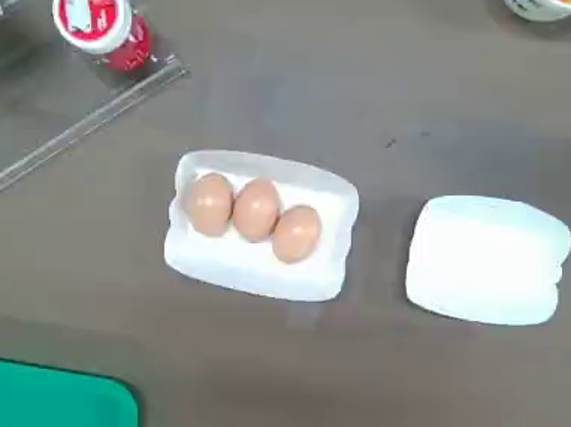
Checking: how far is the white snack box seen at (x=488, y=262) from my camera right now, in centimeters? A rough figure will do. 55
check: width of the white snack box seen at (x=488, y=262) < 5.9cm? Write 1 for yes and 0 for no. 0
